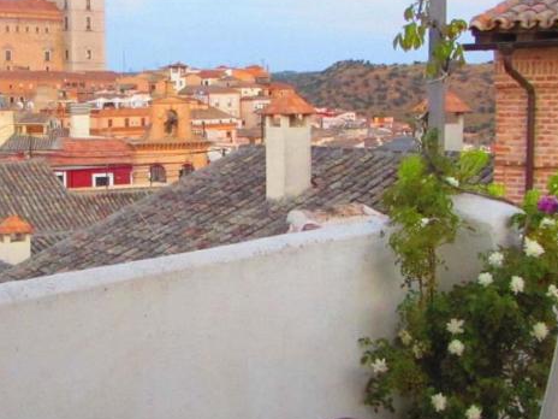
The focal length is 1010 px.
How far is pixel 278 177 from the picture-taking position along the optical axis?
46.4ft

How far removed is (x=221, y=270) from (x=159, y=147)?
3768 centimetres

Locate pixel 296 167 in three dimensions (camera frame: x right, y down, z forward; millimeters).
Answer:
(233, -577, 14159)

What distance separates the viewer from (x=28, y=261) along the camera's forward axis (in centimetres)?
1510

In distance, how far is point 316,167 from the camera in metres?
15.2

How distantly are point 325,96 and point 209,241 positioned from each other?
4800cm

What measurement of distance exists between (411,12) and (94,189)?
32.1m

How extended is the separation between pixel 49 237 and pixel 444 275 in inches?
862

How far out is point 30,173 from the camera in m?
30.1

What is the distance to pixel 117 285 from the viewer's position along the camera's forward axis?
88.0 inches

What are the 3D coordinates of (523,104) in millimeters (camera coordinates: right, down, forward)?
(2599, -1129, 11166)

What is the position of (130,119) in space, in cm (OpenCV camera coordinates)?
(-1003, -606, 6780)

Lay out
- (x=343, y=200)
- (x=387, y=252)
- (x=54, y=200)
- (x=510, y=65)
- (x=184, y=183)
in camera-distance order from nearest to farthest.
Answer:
(x=387, y=252) → (x=510, y=65) → (x=343, y=200) → (x=184, y=183) → (x=54, y=200)

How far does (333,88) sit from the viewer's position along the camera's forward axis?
201ft

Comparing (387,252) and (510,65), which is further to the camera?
(510,65)

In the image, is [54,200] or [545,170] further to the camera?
[54,200]

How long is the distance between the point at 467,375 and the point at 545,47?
27.2 feet

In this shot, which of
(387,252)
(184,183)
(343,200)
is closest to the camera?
(387,252)

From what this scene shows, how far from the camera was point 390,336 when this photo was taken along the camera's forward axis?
310 cm

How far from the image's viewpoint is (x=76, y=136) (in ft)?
145

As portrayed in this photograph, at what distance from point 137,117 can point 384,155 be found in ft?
180

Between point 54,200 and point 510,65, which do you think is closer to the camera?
point 510,65

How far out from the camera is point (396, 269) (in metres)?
3.15
